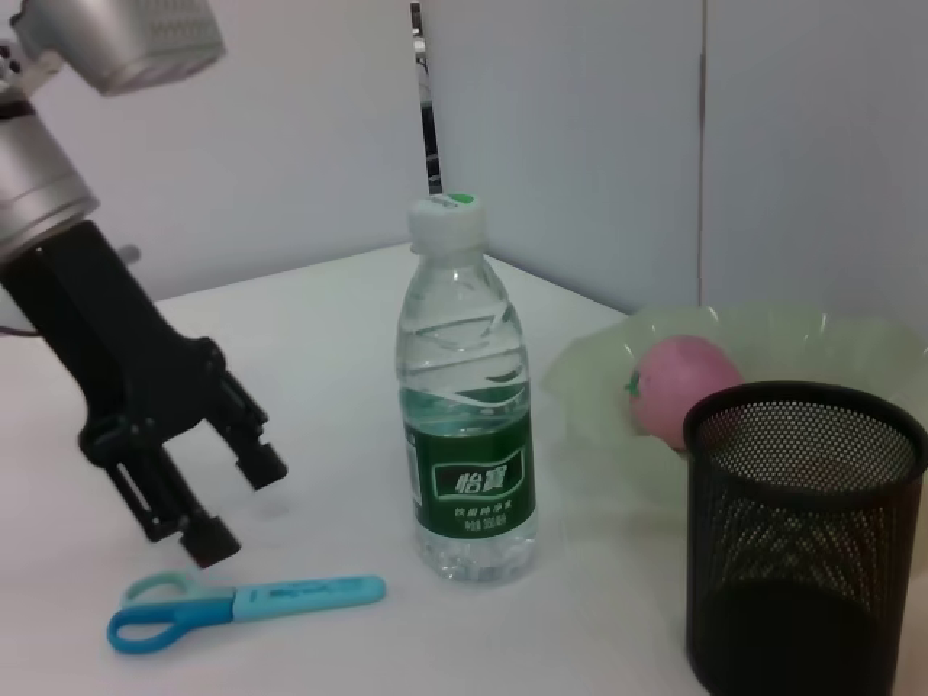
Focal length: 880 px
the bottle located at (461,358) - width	5.6 cm.
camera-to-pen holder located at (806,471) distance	36.0 cm.
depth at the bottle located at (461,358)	36.8 cm.
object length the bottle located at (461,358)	18.1 cm.
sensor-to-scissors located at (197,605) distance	40.3 cm.
